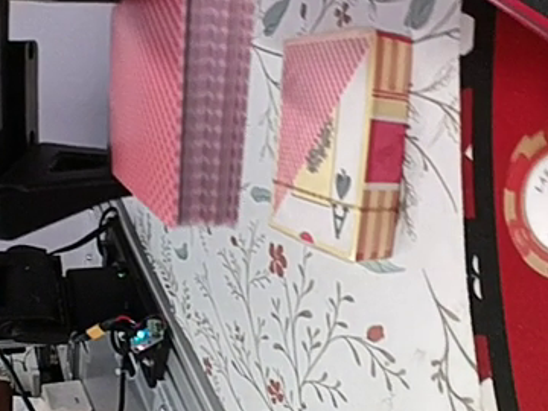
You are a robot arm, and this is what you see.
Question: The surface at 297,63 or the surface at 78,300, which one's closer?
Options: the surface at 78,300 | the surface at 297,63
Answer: the surface at 297,63

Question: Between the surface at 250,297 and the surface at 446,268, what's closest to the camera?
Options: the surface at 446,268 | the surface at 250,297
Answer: the surface at 446,268

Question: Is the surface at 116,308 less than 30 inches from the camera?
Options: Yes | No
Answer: Yes

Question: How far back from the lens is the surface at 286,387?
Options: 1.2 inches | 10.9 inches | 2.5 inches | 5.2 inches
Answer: 10.9 inches

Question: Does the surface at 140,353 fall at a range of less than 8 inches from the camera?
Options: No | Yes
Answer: No

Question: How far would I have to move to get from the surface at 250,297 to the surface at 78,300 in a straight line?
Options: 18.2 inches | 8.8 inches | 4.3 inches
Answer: 8.8 inches

